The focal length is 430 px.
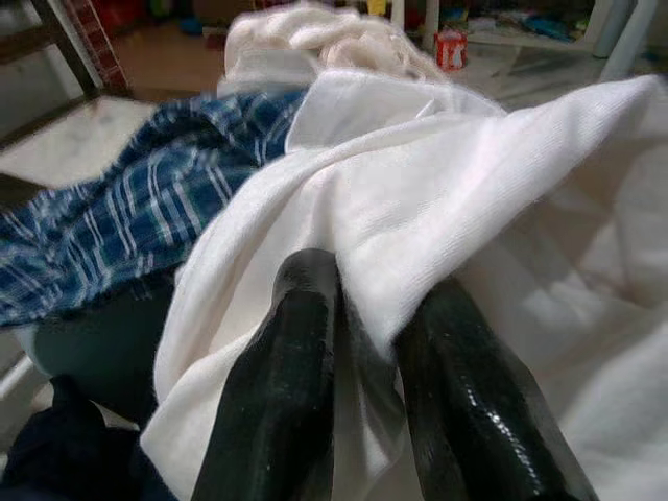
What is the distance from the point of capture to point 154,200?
7.19 inches

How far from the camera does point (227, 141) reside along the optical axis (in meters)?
0.206

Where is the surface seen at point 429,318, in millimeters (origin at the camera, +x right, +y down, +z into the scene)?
(14, 10, 66)

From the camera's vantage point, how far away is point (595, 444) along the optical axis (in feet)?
0.306

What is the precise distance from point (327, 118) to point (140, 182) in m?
0.094

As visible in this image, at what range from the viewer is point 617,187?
0.316 feet

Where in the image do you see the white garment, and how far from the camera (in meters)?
[470,177], 0.087 meters

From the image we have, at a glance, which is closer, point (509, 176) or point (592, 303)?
point (509, 176)

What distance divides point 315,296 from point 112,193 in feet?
0.571

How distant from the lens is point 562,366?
0.336 feet

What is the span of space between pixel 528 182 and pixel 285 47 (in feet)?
0.733

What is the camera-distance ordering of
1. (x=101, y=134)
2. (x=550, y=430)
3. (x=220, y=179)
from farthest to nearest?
1. (x=101, y=134)
2. (x=220, y=179)
3. (x=550, y=430)

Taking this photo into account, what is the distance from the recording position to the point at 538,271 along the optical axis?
10.3 cm

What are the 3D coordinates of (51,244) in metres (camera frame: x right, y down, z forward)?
(-0.156, -0.004, 0.231)

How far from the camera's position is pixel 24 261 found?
0.701 feet

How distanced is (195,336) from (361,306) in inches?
2.24

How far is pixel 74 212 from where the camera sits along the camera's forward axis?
0.239m

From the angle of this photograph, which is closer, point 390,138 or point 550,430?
point 550,430
